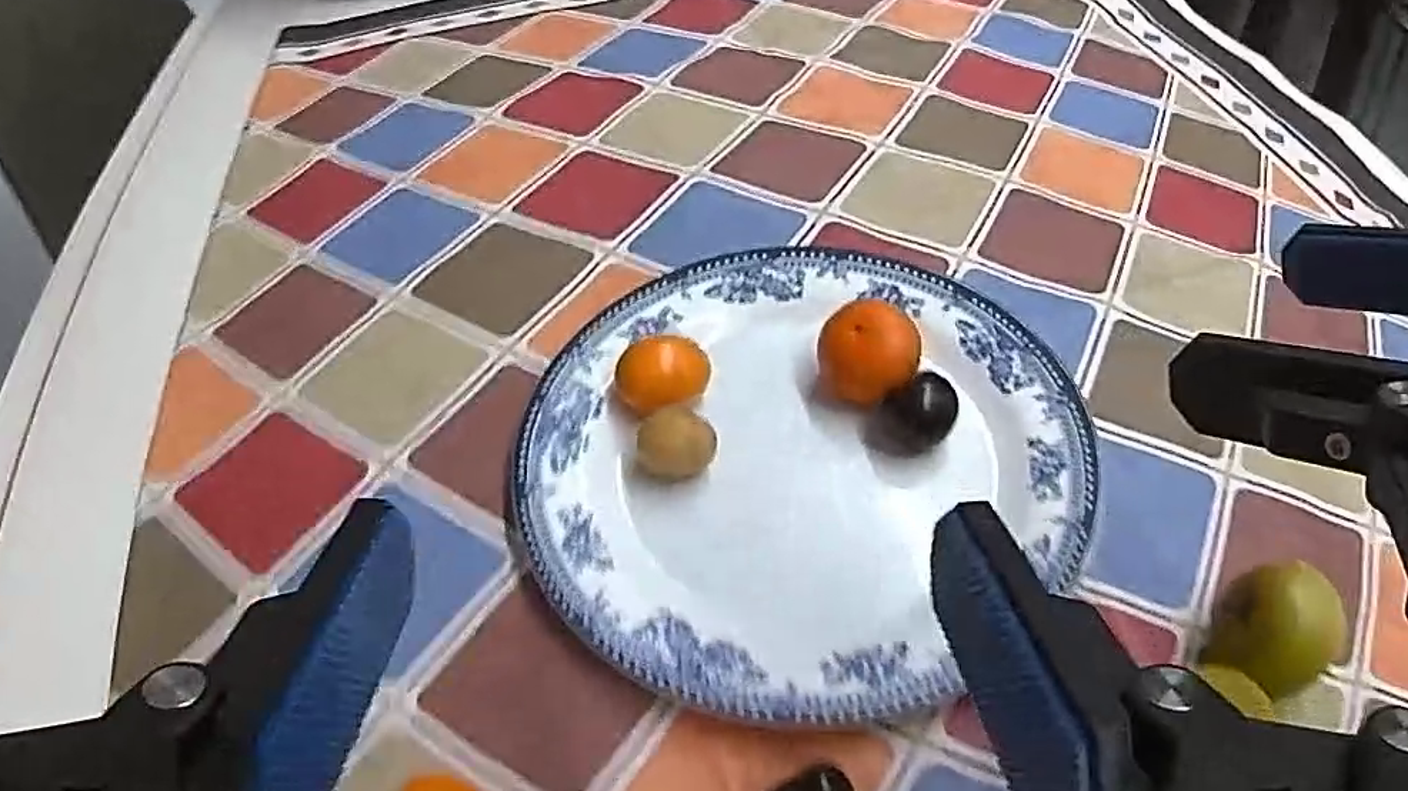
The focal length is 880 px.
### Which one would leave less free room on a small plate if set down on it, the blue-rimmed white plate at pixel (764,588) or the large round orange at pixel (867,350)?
the blue-rimmed white plate

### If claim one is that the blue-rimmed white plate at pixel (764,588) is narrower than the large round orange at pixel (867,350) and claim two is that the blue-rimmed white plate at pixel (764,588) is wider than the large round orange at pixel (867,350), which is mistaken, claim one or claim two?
claim one

